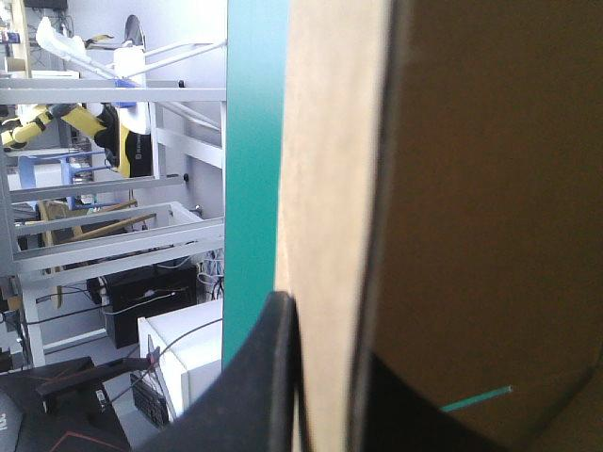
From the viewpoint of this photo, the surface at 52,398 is 4.2 ft away.
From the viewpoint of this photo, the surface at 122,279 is 7.8 ft away.
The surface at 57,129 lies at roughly 12.1 ft from the camera.
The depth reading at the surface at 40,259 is 5.1 ft.
